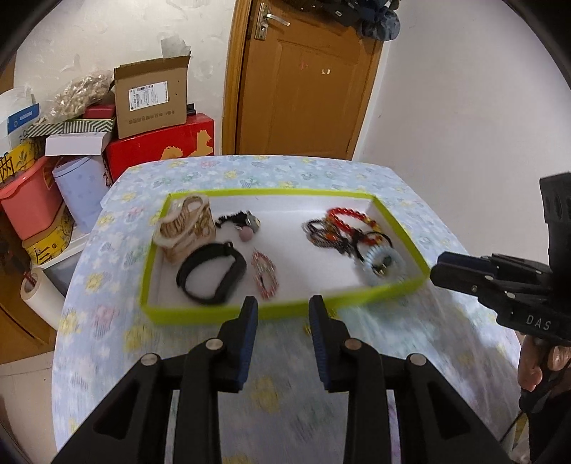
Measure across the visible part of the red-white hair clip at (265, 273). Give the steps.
Real size: about 2.2 cm
Opposite edges: (253, 276), (275, 272)
Size in pixels = sqrt((275 - 253)^2 + (276 - 272)^2) = 22 px
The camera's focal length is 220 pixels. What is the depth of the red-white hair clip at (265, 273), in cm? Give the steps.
Depth = focal length * real size / size in pixels = 220 * 2.2 / 22 = 22.0 cm
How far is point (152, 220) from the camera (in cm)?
23.8
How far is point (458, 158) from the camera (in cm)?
81.1
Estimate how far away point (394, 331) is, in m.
0.180
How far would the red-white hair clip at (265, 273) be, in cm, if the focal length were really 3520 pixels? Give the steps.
Depth = focal length * real size / size in pixels = 3520 * 2.2 / 22 = 352.0 cm
